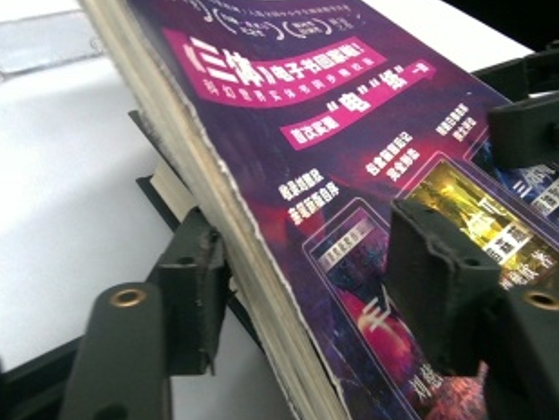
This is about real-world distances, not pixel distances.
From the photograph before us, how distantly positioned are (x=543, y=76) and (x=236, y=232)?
0.192 metres

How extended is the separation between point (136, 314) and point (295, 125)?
9.4cm

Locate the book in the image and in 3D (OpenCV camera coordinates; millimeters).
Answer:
(322, 127), at (16, -30, 145)

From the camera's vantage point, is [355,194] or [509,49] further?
[509,49]

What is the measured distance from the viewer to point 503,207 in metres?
0.142

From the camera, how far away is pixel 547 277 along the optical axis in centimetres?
12.8

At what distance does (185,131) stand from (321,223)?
4.9cm

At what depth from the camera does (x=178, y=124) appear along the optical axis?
93 mm

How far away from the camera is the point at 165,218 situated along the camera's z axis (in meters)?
0.156

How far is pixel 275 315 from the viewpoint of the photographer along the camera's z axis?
0.313 ft

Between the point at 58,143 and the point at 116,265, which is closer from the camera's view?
the point at 116,265

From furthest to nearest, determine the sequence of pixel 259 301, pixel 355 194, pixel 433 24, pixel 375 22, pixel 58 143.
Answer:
1. pixel 433 24
2. pixel 375 22
3. pixel 58 143
4. pixel 355 194
5. pixel 259 301

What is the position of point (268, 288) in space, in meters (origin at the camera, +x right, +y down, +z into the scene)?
(-0.002, 0.018, 0.088)

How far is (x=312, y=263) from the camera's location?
0.362 feet

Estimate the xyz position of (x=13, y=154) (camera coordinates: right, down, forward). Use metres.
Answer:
(-0.110, -0.023, 0.160)

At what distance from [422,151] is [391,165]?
1.8cm

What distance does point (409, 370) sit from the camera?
8.7 centimetres

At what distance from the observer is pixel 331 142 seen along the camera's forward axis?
0.142 m
